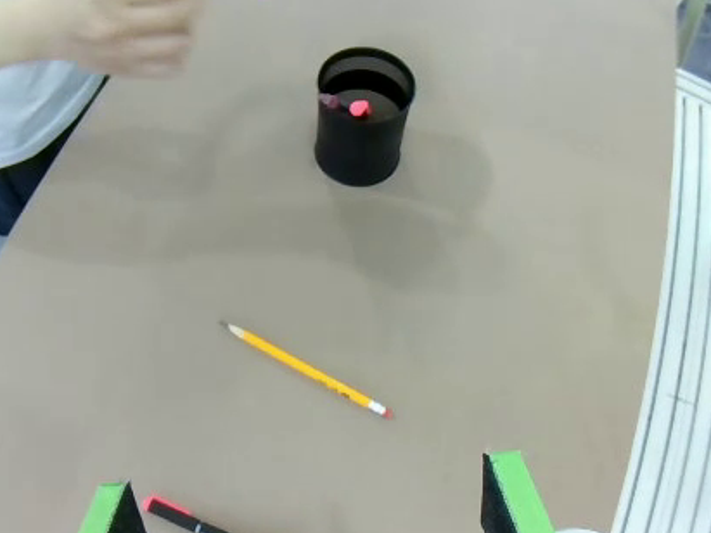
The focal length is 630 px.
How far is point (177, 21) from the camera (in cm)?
37.2
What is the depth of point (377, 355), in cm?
51.8
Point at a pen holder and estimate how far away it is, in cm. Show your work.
Position in the image: (381, 87)
Edges: (363, 186), (366, 47)
Span in pixels = sqrt((366 - 363)^2 + (186 - 47)^2) = 139 px
Real span ≈ 12.6 cm
Depth = focal length * real span / span in pixels = 630 * 12.6 / 139 = 57.1 cm
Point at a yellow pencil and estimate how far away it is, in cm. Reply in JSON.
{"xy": [243, 334], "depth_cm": 52.0}
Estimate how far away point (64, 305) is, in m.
0.534
